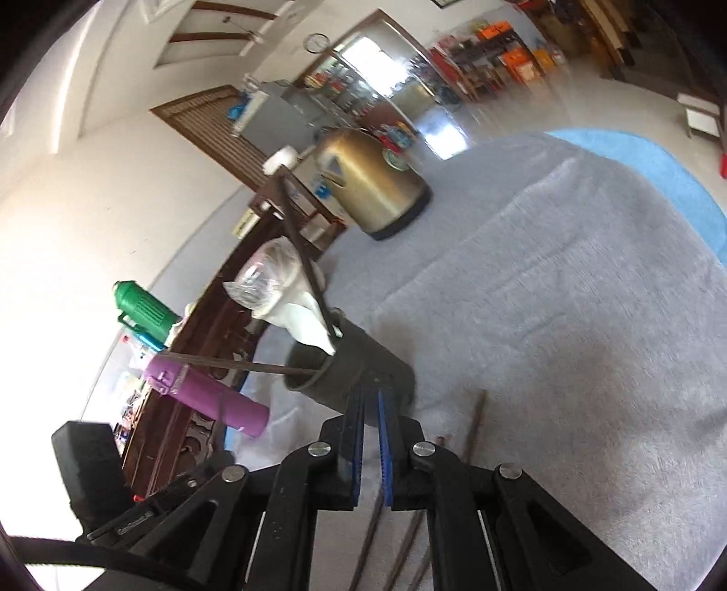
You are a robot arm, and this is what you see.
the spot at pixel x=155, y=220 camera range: 145.6 centimeters
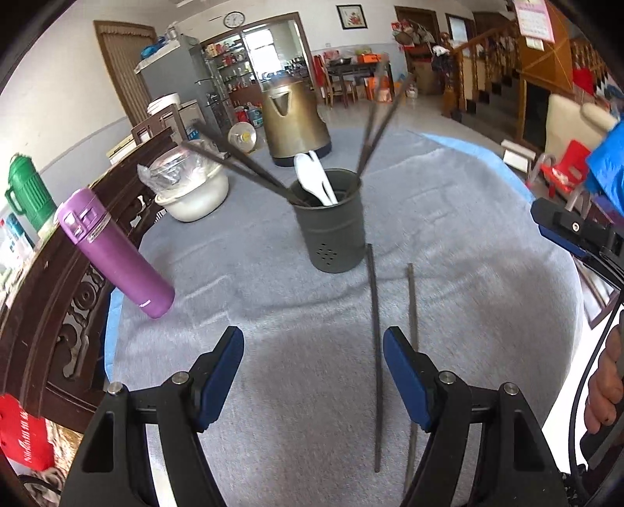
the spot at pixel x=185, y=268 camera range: 37.6 centimeters
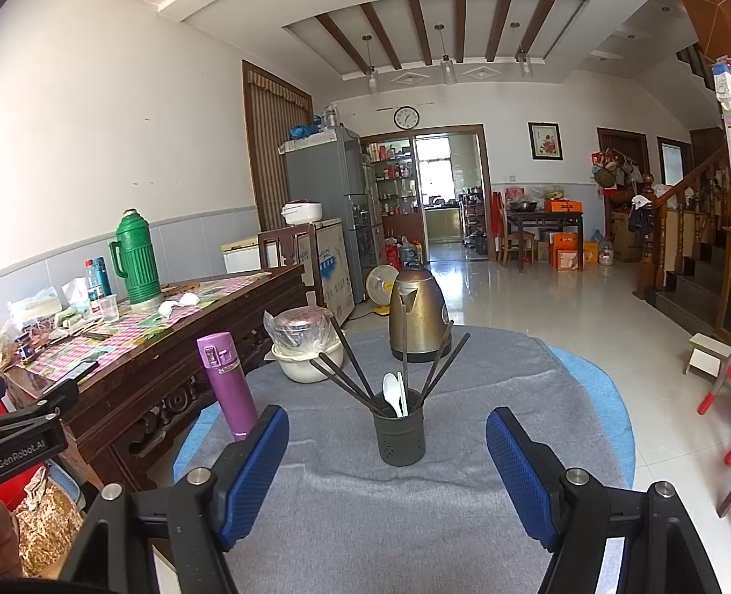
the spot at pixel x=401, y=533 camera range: 34.0 centimeters
